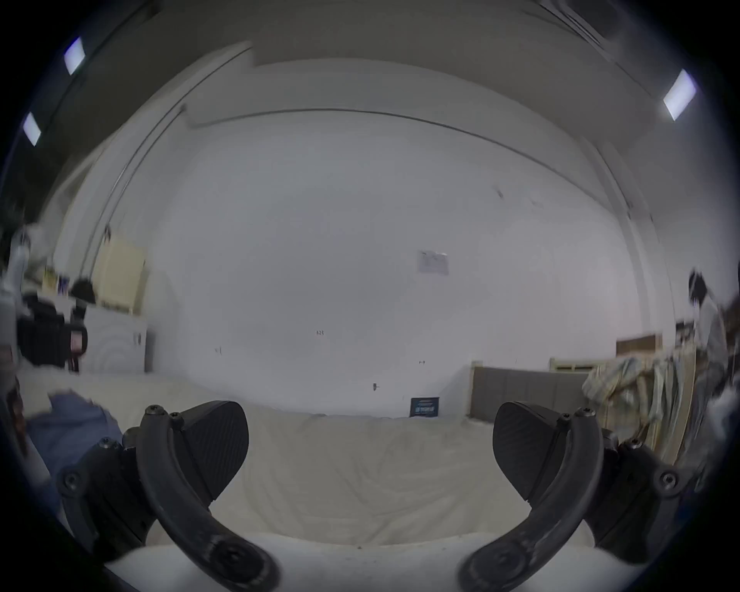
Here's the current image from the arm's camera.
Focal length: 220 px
Which has the larger depth value, point (x=411, y=255) or point (x=255, y=322)?
Answer: Point (x=411, y=255).
Farther one, point (x=537, y=206) or point (x=264, y=245)?
Answer: Point (x=537, y=206).
From where this photo was taken, how far away is point (x=231, y=161)?
Answer: 1.5 metres.
distance camera point (x=373, y=378)
Answer: 1.2 metres.
distance camera point (x=371, y=287)
Answer: 1.3 metres.
Measure the straight-line distance from point (x=264, y=245) to point (x=371, y=287).
Answer: 0.7 metres.
Measure the straight-line distance from point (x=255, y=322) to point (x=411, y=255).
Answer: 1.1 metres.
